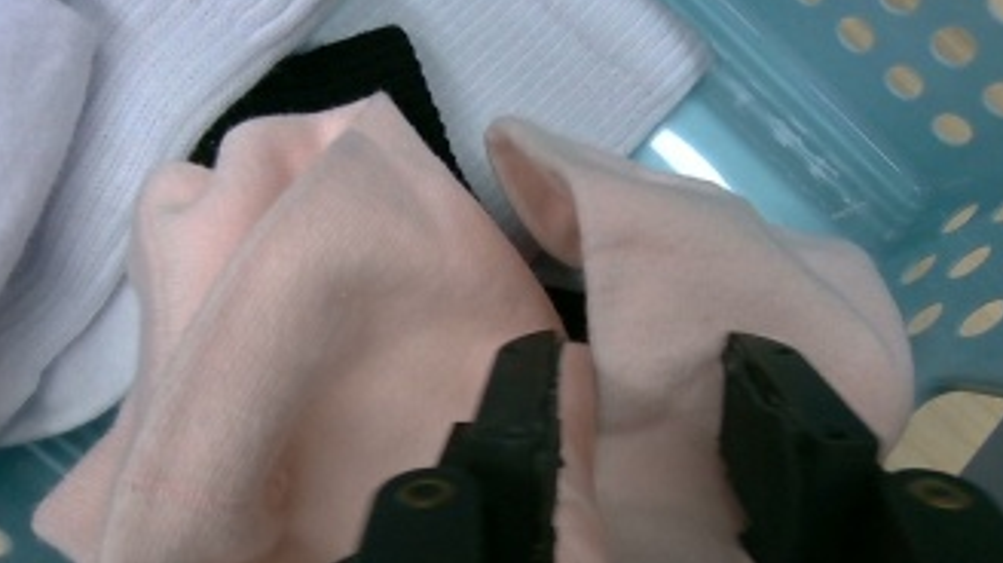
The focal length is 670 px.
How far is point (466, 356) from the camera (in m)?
0.125
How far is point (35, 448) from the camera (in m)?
0.143
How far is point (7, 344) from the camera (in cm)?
12.0
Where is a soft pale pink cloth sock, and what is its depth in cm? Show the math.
Location: (310, 384)
Opposite edges: (70, 555), (442, 170)
Span in pixels = sqrt((442 - 70)^2 + (555 - 170)^2) = 535 px
Real span ≈ 8.7 cm
Depth = focal length * real span / span in pixels = 670 * 8.7 / 535 = 10.9 cm
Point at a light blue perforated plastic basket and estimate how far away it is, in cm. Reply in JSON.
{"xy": [973, 123], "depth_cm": 13.9}
